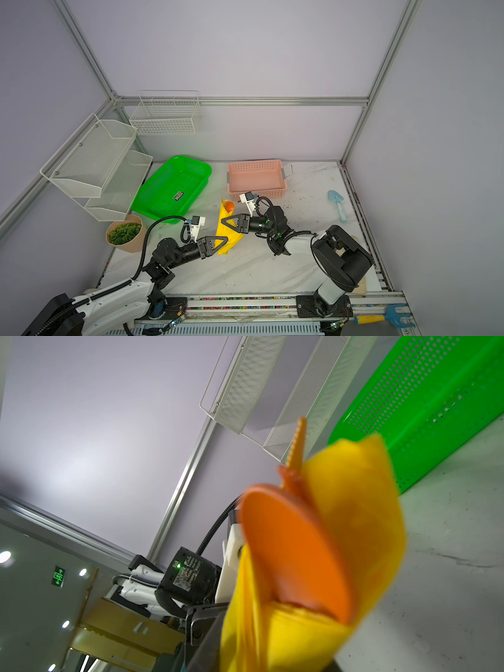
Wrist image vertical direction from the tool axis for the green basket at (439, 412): Up.
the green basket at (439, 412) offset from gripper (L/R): Right by 22.0 cm.
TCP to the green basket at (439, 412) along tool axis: 19.7 cm.
